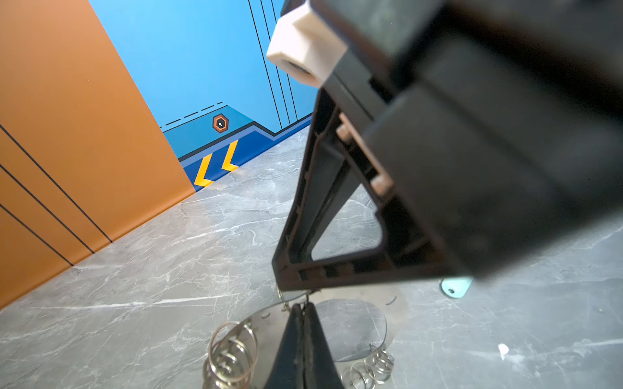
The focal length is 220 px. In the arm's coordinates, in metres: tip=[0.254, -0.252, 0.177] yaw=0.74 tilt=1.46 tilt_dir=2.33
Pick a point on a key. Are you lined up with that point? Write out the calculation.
Key: at (455, 287)
Where the gripper would land if lowered straight down: (305, 313)
Offset right in the image ≈ 0.144 m
Offset up in the image ≈ 0.100 m
Image right, in the arm's axes = (cos(yaw), sin(yaw)) = (cos(0.74), sin(0.74)) = (0.738, 0.674)
Image up, in the arm's axes = (-sin(yaw), cos(yaw)) = (-0.674, 0.738)
Move = offset right · image right + offset up · image up = 0.144 · (0.738, 0.674) + 0.100 · (-0.674, 0.738) = (0.039, 0.171) m
New position = tip + move = (0.254, -0.252) + (0.039, 0.171) = (0.293, -0.081) m
Length of the move = √(0.039² + 0.171²) = 0.175 m
Lined up (within 0.02 m)? 0.175 ≥ 0.02, so no
